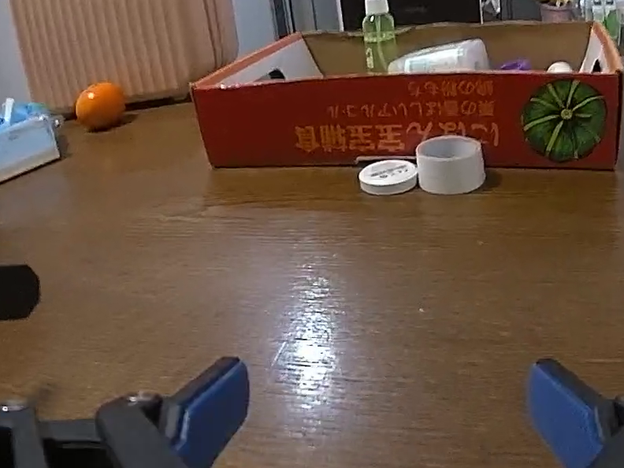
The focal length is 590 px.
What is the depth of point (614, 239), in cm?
31.4
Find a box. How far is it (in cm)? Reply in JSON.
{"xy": [300, 100], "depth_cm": 42.6}
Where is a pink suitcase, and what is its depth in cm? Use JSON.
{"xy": [134, 8], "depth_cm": 65.1}
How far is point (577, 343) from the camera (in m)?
0.242
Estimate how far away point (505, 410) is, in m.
0.214
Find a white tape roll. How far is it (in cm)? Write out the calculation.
Position in the image: (449, 164)
Endpoints: (417, 165), (484, 165)
Size in pixels = 484 - 417 = 67 px
Real size ≈ 4.4 cm
Distance from the camera = focal length * real size / size in pixels = 590 * 4.4 / 67 = 38.7 cm
